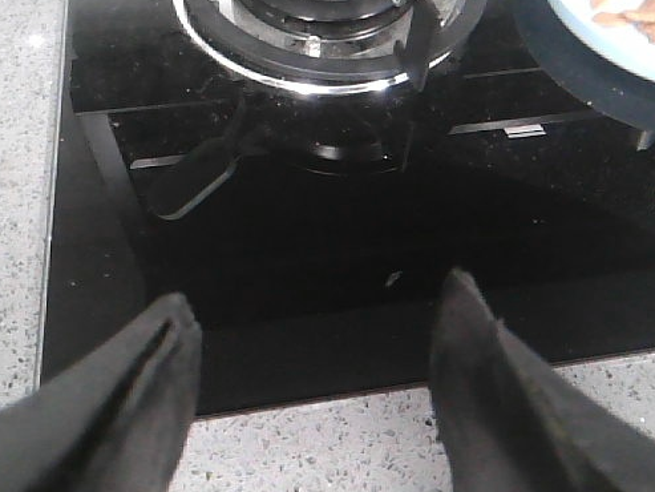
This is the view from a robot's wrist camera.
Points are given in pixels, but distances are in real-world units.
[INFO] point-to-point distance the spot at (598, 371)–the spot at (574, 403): 8.3 inches.
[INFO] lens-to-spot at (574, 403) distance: 3.2 inches.
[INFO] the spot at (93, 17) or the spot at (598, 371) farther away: The spot at (93, 17).
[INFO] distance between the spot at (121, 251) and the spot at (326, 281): 3.6 inches.
